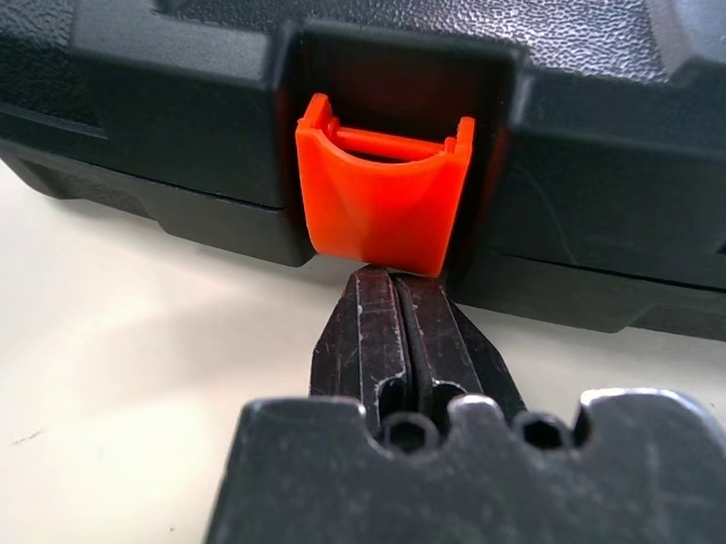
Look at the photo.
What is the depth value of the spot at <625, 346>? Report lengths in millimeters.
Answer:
103 millimeters
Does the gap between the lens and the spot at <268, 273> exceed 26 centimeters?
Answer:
nope
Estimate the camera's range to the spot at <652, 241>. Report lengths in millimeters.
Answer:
68 millimeters
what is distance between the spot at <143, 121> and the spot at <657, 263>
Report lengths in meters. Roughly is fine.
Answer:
0.09 meters
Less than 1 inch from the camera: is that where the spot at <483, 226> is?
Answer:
nope
